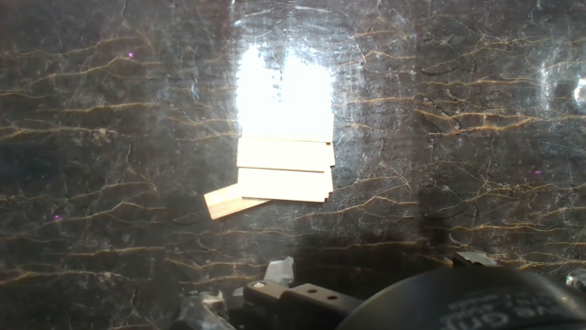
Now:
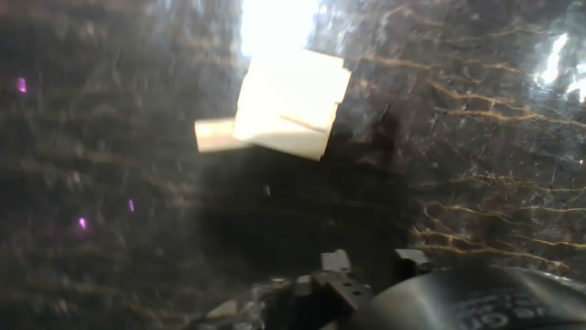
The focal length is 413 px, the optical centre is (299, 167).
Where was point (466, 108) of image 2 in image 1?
[460, 127]
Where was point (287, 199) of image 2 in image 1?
[309, 252]
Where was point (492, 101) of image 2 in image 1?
[483, 115]
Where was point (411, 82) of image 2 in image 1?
[400, 115]
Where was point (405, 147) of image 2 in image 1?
[411, 176]
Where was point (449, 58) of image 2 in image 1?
[429, 85]
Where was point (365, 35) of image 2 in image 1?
[346, 82]
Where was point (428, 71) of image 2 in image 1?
[413, 100]
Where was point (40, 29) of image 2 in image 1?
[60, 142]
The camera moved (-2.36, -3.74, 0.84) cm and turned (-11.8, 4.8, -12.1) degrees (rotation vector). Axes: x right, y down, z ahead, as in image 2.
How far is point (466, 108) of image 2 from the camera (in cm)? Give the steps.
Match in image 1: (460, 127)
Lens distortion: small
Without the rotation = (460, 127) rotated by (11.8, -4.8, 12.1) degrees = (440, 73)
Disparity in y = 73 - 108 = -35 px
Pixels from centre = 73 - 167 = -94 px
Depth = (focal length · move down - pixels from centre · move ahead) / disparity = (413 · (-3.74) - (-94) · 0.84) / (-35) = (-1544.62 - (-78.96)) / (-35) = -1465.66 / (-35) = 41.9 cm
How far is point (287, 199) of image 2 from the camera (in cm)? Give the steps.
Match in image 1: (309, 252)
Lens distortion: small
Without the rotation = (309, 252) rotated by (11.8, -4.8, 12.1) degrees = (266, 163)
Disparity in y = 163 - 199 = -36 px
Pixels from centre = 163 - 167 = -4 px
Depth = (focal length · move down - pixels from centre · move ahead) / disparity = (413 · (-3.74) - (-4) · 0.84) / (-36) = (-1544.62 - (-3.36)) / (-36) = -1541.26 / (-36) = 42.8 cm
